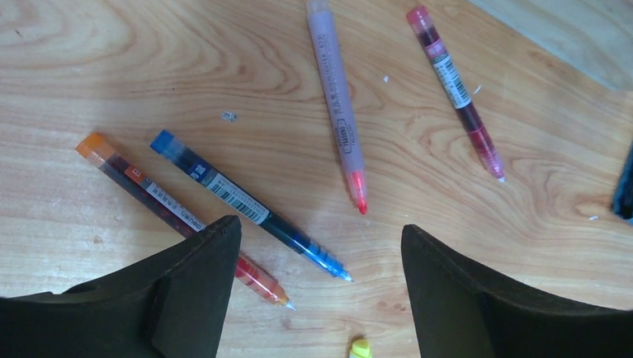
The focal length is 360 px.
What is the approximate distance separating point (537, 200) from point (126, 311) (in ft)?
0.87

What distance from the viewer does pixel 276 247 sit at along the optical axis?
179mm

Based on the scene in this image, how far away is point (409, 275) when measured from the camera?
0.427ft

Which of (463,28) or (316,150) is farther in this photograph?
(463,28)

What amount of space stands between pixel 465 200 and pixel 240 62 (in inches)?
6.13

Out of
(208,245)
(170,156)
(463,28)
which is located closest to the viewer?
(208,245)

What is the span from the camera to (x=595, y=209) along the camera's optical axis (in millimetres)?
276

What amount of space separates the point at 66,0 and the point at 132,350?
130 millimetres

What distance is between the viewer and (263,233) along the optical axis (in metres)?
0.17

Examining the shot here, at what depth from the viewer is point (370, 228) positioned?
198mm

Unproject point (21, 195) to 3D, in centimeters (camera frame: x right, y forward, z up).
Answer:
(-11.3, 13.6, -0.6)

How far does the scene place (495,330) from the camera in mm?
66

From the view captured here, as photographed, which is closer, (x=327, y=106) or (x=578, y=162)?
(x=327, y=106)

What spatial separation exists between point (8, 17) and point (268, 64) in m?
0.09

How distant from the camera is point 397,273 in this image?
0.21 metres

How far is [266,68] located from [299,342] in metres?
0.14

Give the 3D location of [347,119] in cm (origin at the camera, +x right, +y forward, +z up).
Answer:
(1.4, 17.0, 2.8)

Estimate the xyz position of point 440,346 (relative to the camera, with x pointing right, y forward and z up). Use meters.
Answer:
(0.034, 0.096, -0.046)

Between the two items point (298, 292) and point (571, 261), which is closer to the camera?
point (298, 292)

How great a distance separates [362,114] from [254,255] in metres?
0.09

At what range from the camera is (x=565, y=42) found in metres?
0.21

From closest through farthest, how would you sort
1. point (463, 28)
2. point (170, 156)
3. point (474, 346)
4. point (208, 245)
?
1. point (474, 346)
2. point (208, 245)
3. point (170, 156)
4. point (463, 28)

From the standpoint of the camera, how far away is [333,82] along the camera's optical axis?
0.17m
